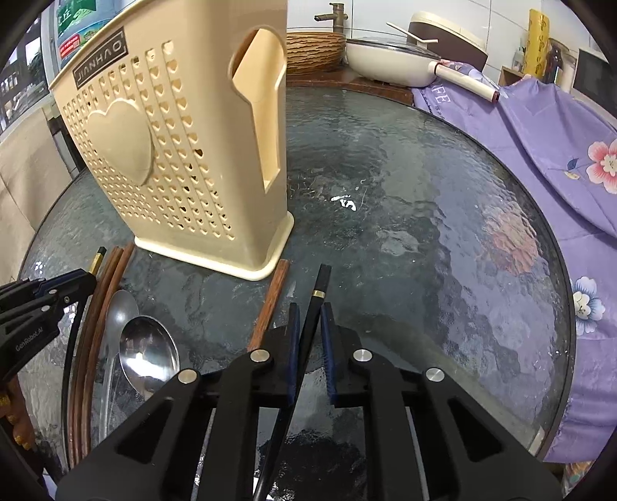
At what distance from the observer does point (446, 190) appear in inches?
8.22

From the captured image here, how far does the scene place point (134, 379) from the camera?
90 millimetres

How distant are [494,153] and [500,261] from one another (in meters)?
0.44

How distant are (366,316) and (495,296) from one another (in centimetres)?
10.4

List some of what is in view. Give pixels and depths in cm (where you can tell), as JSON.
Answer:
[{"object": "white pan", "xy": [390, 62], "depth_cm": 43.4}, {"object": "purple floral cloth", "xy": [540, 154]}, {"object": "steel spoon", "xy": [149, 355], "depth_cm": 9.4}, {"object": "cream perforated utensil holder", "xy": [174, 154], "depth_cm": 8.1}, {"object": "round textured glass table", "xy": [424, 231]}]

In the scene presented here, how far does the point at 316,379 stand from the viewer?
10.9 centimetres

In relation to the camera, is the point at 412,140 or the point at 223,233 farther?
the point at 412,140

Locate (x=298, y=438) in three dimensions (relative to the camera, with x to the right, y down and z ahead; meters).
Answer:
(-0.005, 0.093, 0.088)

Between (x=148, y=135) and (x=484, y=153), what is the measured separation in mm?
420

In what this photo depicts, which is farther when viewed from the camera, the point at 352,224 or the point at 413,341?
the point at 352,224

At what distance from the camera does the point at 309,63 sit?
534mm

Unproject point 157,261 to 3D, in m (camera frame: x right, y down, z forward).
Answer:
(-0.117, 0.010, 0.158)

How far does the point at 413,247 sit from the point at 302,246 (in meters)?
0.08

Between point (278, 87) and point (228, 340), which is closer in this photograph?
point (278, 87)

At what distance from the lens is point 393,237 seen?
6.64 inches

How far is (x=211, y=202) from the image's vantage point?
102 mm

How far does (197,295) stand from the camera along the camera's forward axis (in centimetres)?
14.0

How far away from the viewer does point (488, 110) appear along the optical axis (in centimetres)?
37.8
